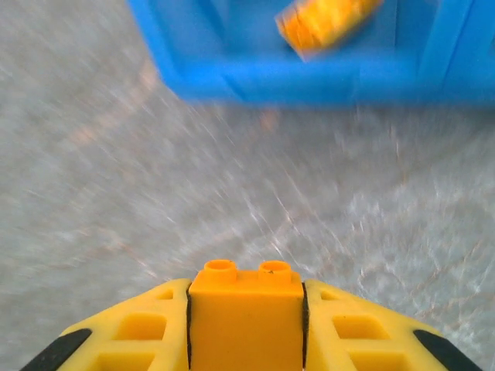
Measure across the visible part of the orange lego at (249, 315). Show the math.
Real span: about 2.6 cm
Edges: (190, 315), (303, 315)
Apparent span = 303 - 190 = 113 px
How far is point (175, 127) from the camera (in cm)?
24.0
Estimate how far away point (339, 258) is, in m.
0.198
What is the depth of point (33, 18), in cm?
29.5
